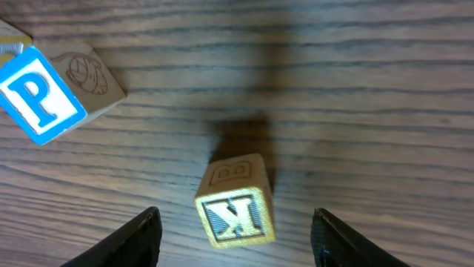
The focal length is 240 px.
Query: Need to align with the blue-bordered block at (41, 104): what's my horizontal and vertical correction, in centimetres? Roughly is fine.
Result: Left by 7 centimeters / up by 4 centimeters
